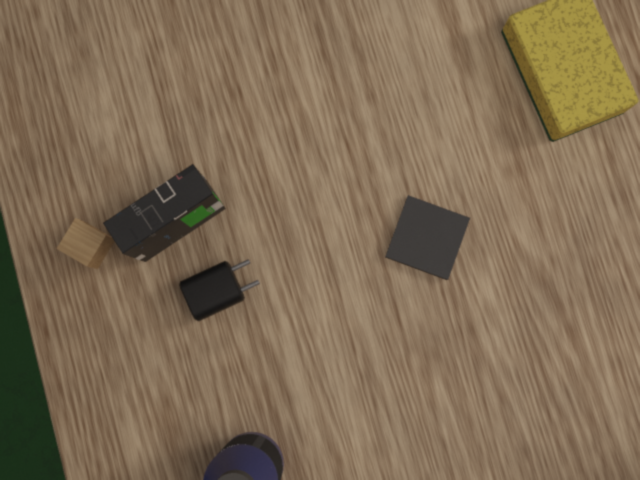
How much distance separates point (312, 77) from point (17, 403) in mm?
1066

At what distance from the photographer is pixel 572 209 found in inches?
26.38

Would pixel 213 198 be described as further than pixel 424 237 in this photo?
No

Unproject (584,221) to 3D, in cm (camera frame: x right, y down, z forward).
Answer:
(22.5, -1.6, 66.9)

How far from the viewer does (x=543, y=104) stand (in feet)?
2.154

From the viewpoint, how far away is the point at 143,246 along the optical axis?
2.017 feet

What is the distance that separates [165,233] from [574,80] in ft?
1.170

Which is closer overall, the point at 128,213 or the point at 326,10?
the point at 128,213

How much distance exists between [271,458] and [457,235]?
9.35 inches

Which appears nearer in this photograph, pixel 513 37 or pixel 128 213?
pixel 128 213

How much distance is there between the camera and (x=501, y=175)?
2.212 ft

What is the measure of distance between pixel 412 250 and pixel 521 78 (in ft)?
0.591

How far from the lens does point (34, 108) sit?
687 mm

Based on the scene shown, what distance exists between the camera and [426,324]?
2.167ft

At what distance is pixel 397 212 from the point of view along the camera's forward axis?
672 millimetres

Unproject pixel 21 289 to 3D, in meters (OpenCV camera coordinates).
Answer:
(-0.255, 0.042, 0.669)

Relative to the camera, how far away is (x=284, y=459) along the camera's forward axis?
650 millimetres
